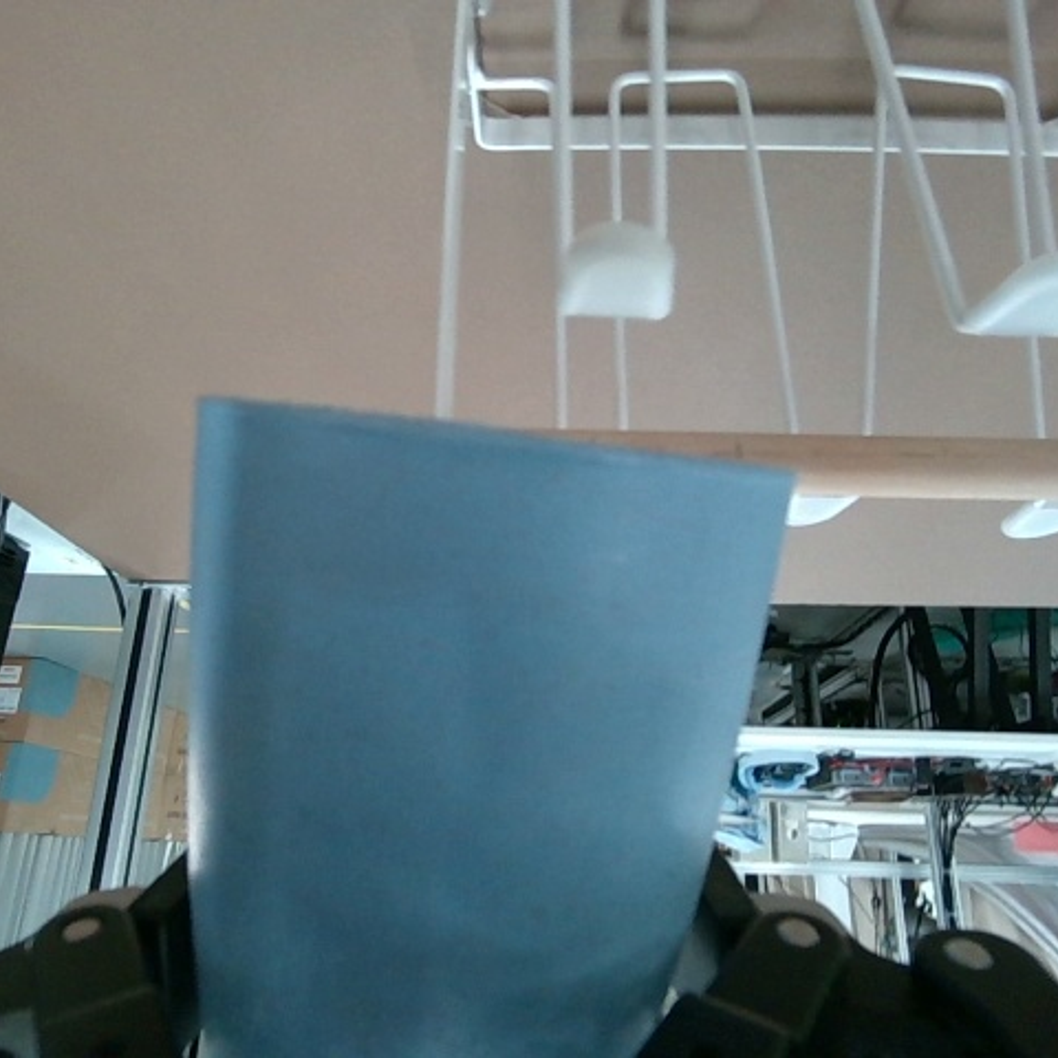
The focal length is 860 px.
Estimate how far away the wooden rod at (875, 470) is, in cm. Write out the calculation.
Real size ≈ 1.3 cm
Edge pixels: (875, 496), (876, 437)
Apparent size = sqrt((876 - 875)^2 + (496 - 437)^2) = 59 px
Depth = focal length * real size / apparent size = 860 * 1.3 / 59 = 18.9 cm
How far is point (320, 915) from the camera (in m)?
0.099
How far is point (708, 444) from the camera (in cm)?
18.7
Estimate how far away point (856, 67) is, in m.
0.290
